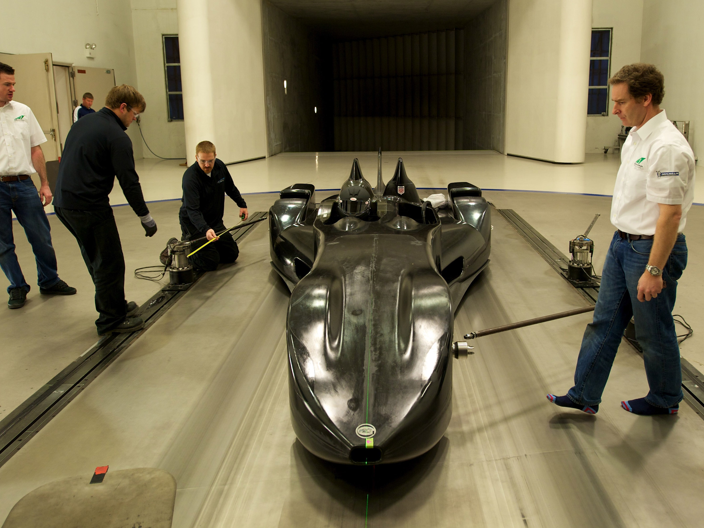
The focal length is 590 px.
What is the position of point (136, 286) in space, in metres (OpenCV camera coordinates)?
(-2.06, 0.22, 5.62)

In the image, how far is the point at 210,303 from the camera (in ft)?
16.9

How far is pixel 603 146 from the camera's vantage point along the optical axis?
18.2 m

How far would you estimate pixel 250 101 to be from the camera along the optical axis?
1561 centimetres

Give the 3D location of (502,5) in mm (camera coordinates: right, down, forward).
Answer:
(4293, -7379, 16727)

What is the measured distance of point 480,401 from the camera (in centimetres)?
347

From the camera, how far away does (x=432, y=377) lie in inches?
103

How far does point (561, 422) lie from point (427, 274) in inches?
43.2

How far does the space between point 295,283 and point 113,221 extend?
151 centimetres

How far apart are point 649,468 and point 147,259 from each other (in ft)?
17.4

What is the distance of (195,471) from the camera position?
285cm

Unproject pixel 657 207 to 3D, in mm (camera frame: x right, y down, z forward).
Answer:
(1420, -264, 2722)

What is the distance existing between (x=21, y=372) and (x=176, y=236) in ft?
11.8

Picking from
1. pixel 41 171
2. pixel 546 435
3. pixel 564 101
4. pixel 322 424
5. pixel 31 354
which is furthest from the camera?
pixel 564 101

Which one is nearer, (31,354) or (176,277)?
(31,354)

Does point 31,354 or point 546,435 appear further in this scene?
point 31,354

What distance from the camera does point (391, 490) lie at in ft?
8.69

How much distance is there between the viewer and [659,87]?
2.71 meters

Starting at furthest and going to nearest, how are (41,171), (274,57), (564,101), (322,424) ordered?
(274,57)
(564,101)
(41,171)
(322,424)

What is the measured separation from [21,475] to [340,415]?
64.8 inches

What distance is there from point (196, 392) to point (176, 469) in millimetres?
768

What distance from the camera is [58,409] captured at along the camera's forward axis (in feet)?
11.3

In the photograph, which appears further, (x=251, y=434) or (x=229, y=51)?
(x=229, y=51)
